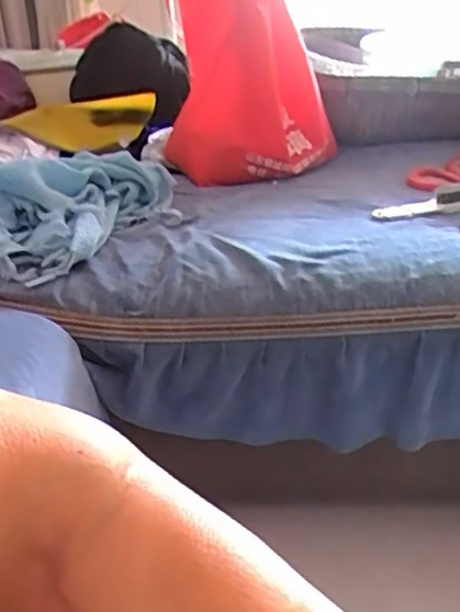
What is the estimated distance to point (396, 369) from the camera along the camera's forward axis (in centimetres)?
80.2

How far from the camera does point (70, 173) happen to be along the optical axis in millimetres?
938

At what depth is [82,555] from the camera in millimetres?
256

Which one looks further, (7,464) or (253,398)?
(253,398)

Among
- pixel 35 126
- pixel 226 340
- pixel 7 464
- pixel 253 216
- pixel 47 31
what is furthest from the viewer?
pixel 47 31

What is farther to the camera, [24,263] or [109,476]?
[24,263]

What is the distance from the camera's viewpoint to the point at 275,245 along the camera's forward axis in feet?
2.876

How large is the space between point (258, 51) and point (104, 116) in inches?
21.43

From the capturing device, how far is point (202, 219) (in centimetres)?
96.5

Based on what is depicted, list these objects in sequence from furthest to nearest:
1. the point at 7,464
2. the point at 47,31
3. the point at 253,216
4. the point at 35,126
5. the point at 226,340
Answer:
the point at 47,31 > the point at 35,126 > the point at 253,216 > the point at 226,340 > the point at 7,464

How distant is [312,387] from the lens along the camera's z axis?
32.28 inches

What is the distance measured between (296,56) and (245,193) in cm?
24.3

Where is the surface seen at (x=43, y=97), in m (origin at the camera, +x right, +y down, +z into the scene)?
(-0.439, -0.491, 1.570)

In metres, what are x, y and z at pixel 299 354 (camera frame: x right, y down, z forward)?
(0.083, 0.059, 0.794)

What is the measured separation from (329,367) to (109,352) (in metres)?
0.265

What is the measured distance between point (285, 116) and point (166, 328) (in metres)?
0.543

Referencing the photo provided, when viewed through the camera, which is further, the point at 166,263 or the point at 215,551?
the point at 166,263

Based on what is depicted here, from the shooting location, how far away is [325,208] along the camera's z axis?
3.282 feet

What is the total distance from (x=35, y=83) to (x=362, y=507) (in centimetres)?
120.7

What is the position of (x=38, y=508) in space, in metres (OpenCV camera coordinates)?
(-0.072, 0.076, 0.247)

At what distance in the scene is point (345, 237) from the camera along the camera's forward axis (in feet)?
2.917

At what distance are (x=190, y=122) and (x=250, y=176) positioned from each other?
0.573 feet

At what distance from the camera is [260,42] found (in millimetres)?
1034
